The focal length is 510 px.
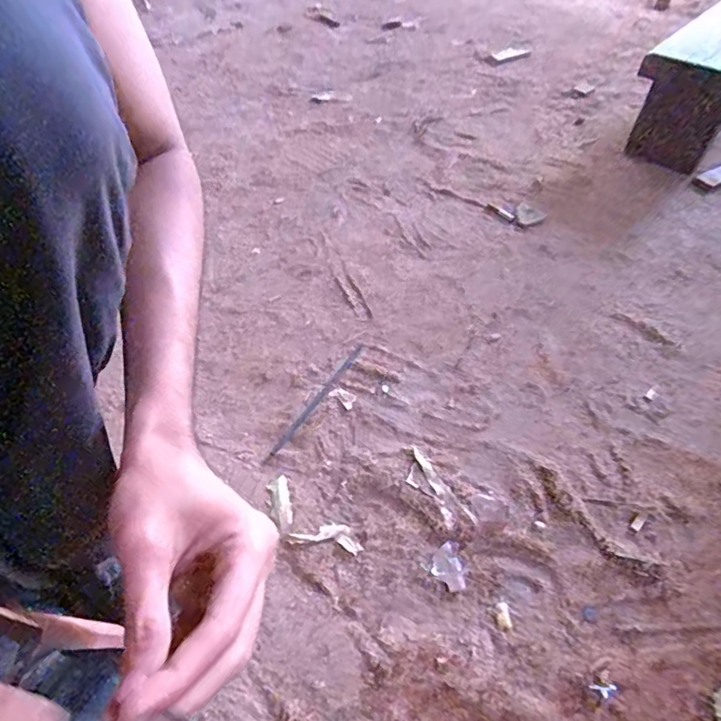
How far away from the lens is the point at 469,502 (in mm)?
545

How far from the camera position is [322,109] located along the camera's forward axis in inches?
46.88

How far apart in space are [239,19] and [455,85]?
641 mm

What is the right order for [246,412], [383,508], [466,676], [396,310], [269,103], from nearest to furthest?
[466,676]
[383,508]
[246,412]
[396,310]
[269,103]

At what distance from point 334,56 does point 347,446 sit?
1.223m

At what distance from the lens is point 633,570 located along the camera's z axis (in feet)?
1.682

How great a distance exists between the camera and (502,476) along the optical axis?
1.890ft

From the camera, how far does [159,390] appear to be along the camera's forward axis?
0.279 meters

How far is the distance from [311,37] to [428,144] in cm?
75.6

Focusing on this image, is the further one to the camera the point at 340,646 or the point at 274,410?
the point at 274,410

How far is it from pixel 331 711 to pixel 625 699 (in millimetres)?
255

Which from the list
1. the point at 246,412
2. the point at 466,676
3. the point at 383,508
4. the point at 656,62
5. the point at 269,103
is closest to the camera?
the point at 466,676

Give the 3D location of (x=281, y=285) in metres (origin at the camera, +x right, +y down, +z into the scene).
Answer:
(-0.127, -0.115, 0.809)

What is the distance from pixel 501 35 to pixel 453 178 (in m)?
0.665

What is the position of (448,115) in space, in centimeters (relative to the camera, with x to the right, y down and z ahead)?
(16.8, -48.1, 108.3)

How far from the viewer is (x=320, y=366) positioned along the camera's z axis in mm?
678

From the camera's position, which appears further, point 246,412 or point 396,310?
point 396,310

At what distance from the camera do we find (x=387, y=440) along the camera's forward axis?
60.5cm

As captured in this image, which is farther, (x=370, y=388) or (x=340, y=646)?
(x=370, y=388)

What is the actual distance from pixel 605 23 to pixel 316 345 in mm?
1216

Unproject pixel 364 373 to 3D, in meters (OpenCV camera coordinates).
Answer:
(0.003, 0.019, 0.669)

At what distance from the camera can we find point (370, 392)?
651 millimetres

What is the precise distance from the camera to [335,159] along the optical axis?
1031 millimetres
